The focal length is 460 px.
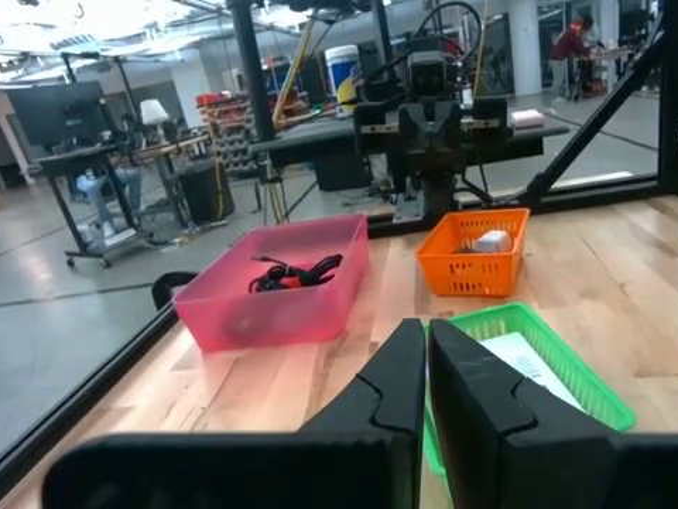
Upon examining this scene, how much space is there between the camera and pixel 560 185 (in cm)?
57.6

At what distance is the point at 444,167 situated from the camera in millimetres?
567

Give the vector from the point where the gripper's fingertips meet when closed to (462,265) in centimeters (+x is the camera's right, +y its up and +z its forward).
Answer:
(9.1, 1.0, 29.7)

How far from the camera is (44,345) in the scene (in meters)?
2.404

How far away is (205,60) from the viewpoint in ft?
11.969

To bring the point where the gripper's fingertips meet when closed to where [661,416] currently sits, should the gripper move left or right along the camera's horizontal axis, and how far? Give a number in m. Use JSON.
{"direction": "right", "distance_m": 0.169}

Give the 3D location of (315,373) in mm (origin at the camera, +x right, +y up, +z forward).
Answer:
(-18, -95, 368)

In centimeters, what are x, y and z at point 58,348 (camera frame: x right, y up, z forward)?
(-135.1, -45.7, 233.9)

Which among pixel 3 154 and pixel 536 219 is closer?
pixel 536 219

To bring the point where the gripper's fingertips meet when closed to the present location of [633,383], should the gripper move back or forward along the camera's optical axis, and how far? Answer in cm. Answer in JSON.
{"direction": "forward", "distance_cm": 16.7}

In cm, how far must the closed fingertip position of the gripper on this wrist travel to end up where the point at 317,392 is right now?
25.8

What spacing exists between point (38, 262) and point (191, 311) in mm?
3759

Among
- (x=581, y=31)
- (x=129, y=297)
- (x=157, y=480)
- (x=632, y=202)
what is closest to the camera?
(x=157, y=480)

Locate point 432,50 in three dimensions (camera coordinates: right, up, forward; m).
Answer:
(0.108, 0.234, 0.516)

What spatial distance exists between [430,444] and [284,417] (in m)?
0.120

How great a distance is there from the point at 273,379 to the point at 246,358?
0.047 metres

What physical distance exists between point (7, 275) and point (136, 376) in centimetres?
374.4

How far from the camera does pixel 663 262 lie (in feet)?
1.241

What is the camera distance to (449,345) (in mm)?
87

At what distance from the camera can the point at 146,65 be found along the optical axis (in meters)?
3.726

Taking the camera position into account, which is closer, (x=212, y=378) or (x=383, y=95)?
(x=212, y=378)

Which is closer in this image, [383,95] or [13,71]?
[383,95]

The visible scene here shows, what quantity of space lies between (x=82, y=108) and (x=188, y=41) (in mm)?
910

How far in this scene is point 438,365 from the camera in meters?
0.085

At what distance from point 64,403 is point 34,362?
7.375 feet

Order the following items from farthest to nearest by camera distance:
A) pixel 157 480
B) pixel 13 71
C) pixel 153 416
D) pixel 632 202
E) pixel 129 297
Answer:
pixel 13 71, pixel 129 297, pixel 632 202, pixel 153 416, pixel 157 480

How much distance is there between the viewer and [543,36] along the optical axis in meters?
3.222
